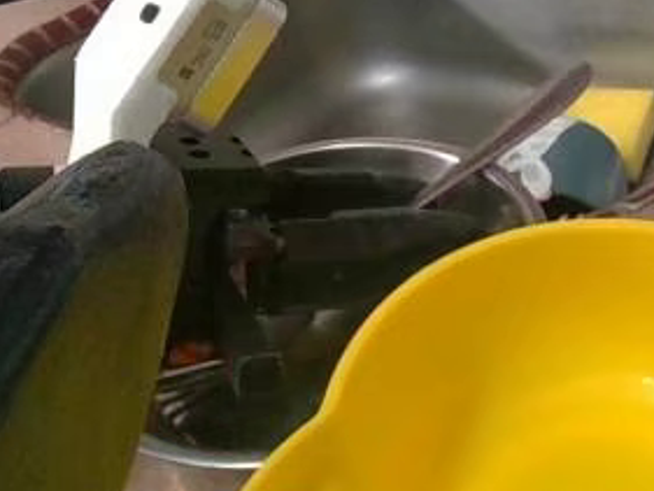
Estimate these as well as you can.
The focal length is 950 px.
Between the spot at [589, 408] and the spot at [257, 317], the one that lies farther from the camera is the spot at [257, 317].
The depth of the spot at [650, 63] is 593 mm.
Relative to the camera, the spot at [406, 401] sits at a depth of 198 mm.
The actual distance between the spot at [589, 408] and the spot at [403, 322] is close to 52 mm.
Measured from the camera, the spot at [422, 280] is 200 mm away.
